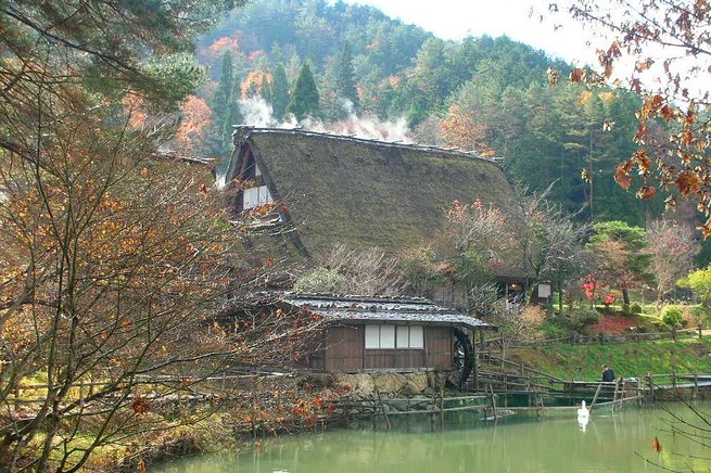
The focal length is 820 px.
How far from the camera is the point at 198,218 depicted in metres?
9.90

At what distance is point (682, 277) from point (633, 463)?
85.5 ft

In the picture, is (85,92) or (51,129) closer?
(51,129)

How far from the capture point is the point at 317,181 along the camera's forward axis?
1189 inches

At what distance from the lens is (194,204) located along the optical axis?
36.0ft

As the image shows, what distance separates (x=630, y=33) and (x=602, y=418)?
19.4m

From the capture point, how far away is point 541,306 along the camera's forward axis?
32.6m

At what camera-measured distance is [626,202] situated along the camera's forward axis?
1796 inches

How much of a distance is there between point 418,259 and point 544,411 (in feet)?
22.3

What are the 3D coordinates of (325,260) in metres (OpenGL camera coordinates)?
(-0.99, -0.79, -26.70)

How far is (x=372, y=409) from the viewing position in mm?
19594

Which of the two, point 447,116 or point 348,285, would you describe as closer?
point 348,285

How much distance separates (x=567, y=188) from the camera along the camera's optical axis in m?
46.9

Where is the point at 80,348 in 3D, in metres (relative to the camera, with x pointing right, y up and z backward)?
(-2.08, -0.85, -6.20)

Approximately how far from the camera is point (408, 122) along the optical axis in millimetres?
59568

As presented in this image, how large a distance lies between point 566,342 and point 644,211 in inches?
751

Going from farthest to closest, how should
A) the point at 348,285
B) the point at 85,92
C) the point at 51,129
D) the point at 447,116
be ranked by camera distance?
1. the point at 447,116
2. the point at 348,285
3. the point at 85,92
4. the point at 51,129

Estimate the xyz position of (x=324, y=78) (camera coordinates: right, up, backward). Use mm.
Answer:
(-2698, 13533, -70309)

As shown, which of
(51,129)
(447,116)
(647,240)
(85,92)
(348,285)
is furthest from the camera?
(447,116)

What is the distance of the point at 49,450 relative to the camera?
4900 millimetres

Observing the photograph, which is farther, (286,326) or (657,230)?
(657,230)

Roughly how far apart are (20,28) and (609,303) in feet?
99.9

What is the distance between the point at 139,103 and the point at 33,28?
1.56 meters
